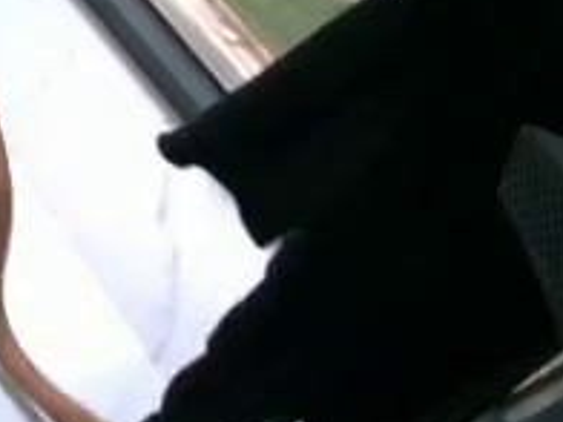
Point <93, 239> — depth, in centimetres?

150.4 cm

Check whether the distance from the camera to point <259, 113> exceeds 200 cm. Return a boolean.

false

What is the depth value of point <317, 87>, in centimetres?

66.5 cm

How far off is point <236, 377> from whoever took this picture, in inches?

33.8 in

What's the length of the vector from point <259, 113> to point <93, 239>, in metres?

0.882 m

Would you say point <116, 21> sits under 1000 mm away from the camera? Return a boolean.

false

